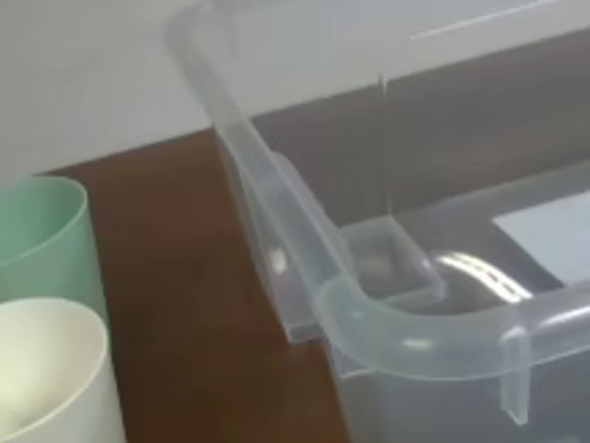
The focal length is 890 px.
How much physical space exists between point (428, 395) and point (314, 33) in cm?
26.4

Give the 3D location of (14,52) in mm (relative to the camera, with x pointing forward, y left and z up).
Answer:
(566, 185, 112)

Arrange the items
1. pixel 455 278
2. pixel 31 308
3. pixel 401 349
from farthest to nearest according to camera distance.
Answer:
1. pixel 455 278
2. pixel 31 308
3. pixel 401 349

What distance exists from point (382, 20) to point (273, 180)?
0.217 m

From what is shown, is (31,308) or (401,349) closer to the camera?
(401,349)

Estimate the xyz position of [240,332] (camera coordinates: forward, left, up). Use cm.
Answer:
(41.4, 2.7, -5.2)

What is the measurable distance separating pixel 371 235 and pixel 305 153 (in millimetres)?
55

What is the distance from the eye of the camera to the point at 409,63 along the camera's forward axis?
43.7cm

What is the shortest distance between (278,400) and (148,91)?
11.74 inches

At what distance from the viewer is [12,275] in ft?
1.078

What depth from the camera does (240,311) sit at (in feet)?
1.410

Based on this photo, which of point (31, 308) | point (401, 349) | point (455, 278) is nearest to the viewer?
point (401, 349)

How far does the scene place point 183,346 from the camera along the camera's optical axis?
0.412m

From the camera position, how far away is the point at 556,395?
7.76 inches

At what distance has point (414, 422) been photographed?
0.614ft

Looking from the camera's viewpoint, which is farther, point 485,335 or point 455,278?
point 455,278

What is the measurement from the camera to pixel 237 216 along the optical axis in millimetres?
511

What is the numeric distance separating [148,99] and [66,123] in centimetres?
5.9

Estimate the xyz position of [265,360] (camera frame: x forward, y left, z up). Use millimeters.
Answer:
(396, 15, -62)

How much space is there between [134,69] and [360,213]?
214mm

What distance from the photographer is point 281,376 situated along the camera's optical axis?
0.383 meters

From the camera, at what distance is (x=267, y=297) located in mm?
435
